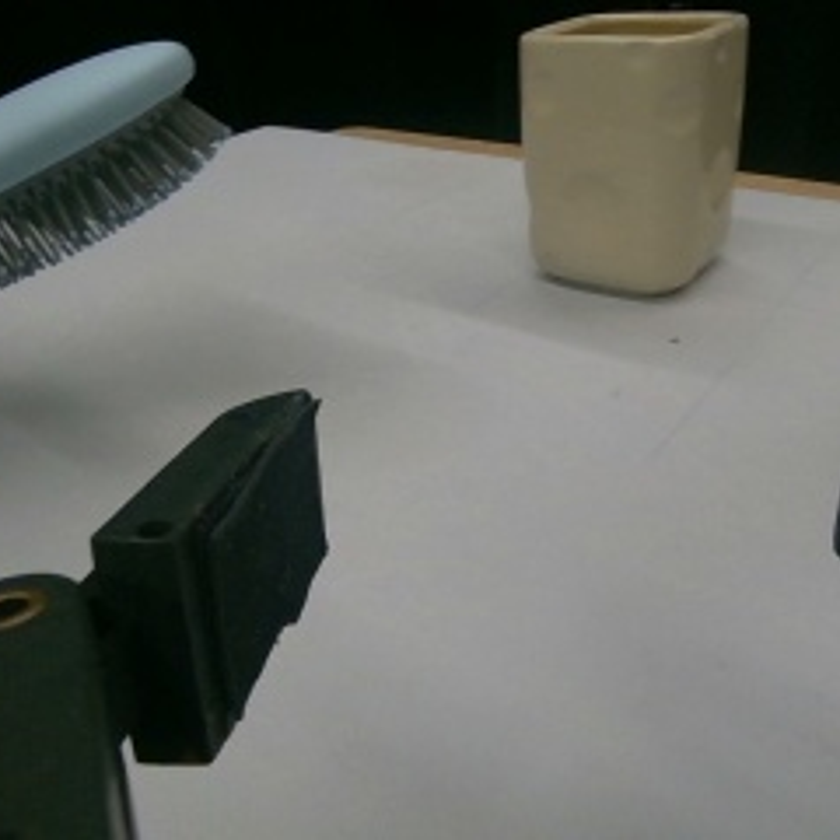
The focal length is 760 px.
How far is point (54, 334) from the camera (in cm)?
34.7
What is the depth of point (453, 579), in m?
0.21
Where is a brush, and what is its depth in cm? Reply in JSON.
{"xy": [75, 152], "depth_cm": 22.0}
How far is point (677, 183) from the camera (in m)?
0.31
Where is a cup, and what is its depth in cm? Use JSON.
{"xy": [631, 75], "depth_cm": 29.0}
